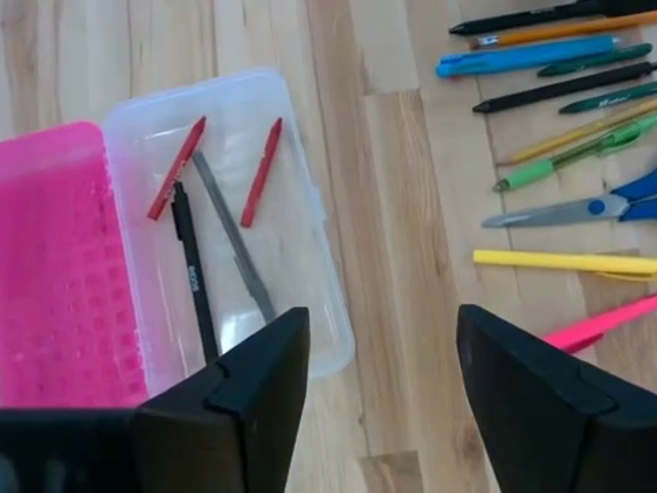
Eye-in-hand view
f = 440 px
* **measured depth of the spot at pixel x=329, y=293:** 12.5 inches
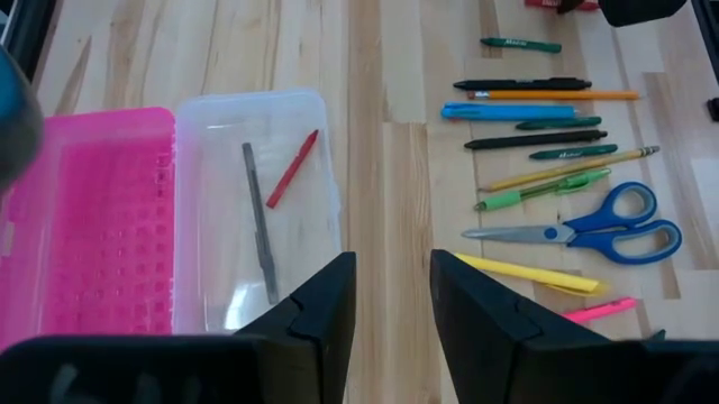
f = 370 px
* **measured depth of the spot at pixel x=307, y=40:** 15.4 inches
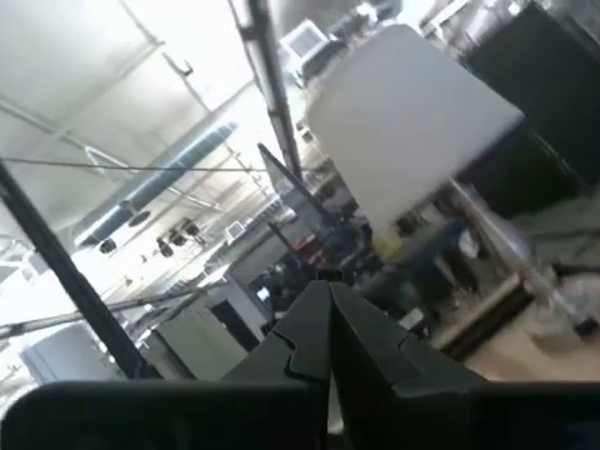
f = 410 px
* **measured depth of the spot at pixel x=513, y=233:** 22.9 inches
